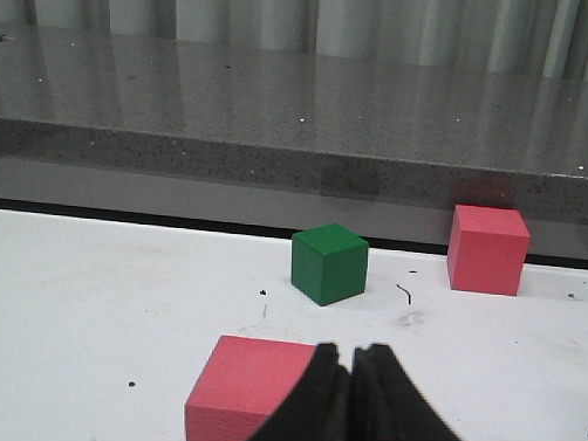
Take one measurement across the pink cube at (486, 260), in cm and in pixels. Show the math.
True size ≈ 7.8 cm
Opposite edges: (483, 291), (492, 208)
Size in the image = √((492 − 483)² + (291 − 208)²) = 83 px
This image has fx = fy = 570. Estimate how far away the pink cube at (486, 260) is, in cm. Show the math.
Distance from the camera = focal length × true size ÷ size in the image = 570 × 7.8 ÷ 83 = 53.6 cm
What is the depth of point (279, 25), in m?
1.120
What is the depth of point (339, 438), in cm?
8.8
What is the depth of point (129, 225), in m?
0.586
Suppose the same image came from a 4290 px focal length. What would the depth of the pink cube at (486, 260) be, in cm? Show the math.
Distance from the camera = focal length × true size ÷ size in the image = 4290 × 7.8 ÷ 83 = 403.2 cm
